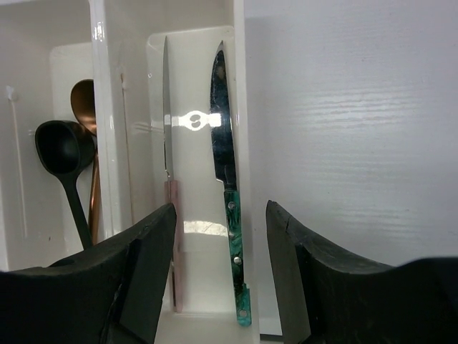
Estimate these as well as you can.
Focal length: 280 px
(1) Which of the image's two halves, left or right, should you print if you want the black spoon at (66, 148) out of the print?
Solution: right
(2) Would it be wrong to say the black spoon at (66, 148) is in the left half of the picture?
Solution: no
